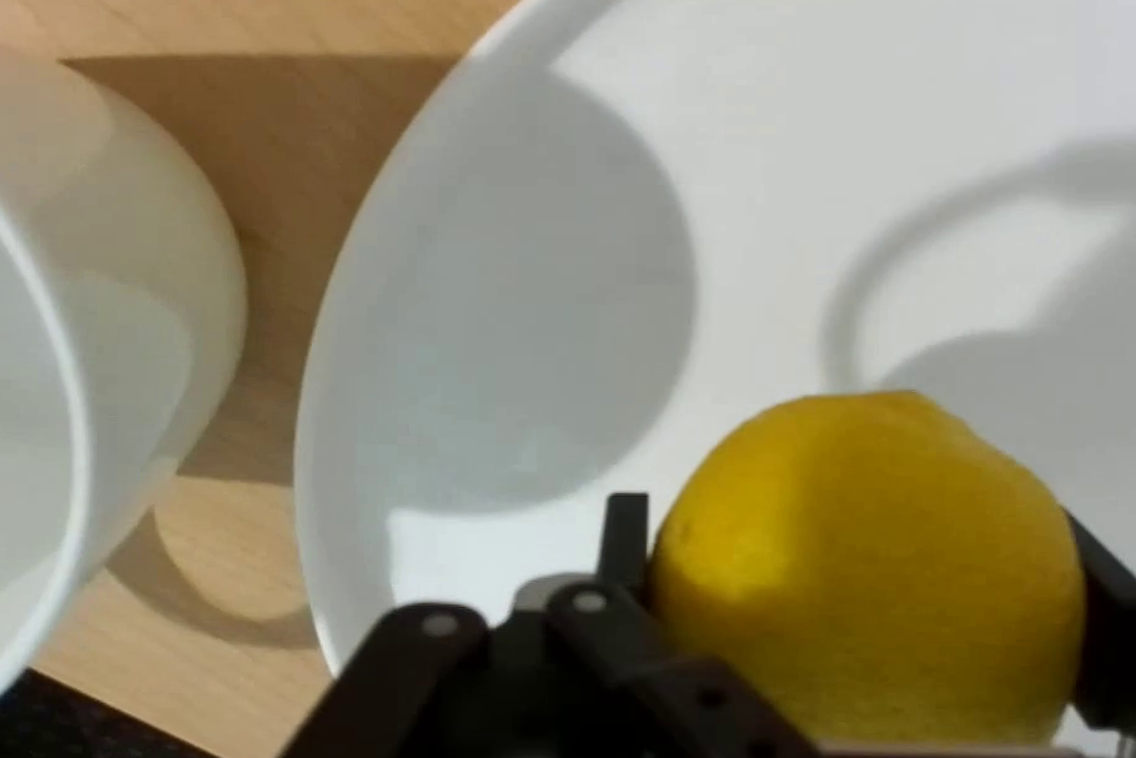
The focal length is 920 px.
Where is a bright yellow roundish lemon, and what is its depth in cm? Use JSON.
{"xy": [874, 578], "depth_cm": 12.6}
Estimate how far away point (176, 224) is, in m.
0.146
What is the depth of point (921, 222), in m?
0.200
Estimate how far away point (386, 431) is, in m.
0.192
